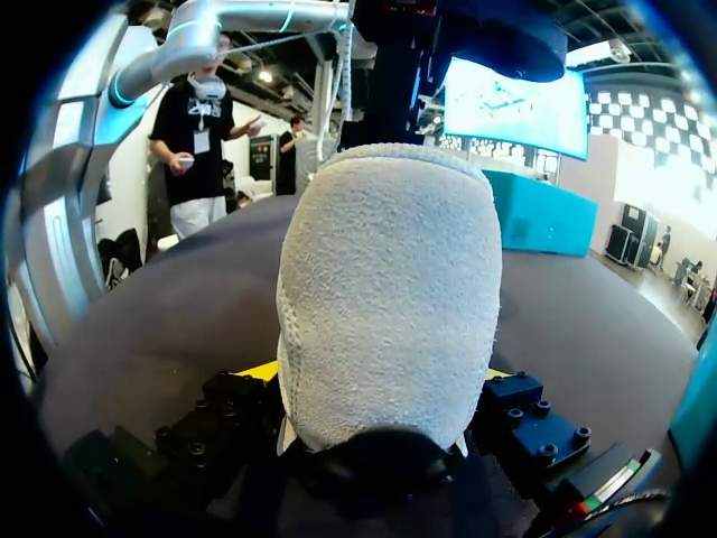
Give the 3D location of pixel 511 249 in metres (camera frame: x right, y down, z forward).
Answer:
(0.259, -0.049, 0.390)

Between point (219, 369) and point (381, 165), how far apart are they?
161mm

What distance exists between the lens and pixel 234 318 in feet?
0.592

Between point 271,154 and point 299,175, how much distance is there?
1893 millimetres

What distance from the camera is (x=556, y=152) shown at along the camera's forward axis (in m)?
0.974

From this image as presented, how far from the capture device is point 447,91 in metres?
1.259

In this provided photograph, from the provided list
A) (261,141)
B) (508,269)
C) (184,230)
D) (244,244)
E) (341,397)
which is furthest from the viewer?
(261,141)

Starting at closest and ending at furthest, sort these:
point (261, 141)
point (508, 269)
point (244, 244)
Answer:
point (508, 269), point (244, 244), point (261, 141)

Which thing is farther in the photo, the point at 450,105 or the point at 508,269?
the point at 450,105

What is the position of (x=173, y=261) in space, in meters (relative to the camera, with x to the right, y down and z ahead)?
(-0.327, -0.022, 0.280)

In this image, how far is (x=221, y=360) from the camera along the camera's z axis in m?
0.137

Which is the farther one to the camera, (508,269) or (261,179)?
(261,179)

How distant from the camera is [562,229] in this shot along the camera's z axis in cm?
37.2

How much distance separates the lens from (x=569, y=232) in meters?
0.376

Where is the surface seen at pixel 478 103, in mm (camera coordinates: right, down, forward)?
(711, -1166, 1171)

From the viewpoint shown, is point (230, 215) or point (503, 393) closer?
point (503, 393)

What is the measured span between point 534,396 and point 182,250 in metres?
0.490

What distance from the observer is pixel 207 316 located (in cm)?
17.8

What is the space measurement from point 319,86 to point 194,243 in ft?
18.457

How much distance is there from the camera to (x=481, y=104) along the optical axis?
116.5cm

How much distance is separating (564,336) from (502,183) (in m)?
0.304

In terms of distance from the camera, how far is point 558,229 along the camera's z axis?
37.2 centimetres

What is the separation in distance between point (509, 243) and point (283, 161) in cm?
328.9
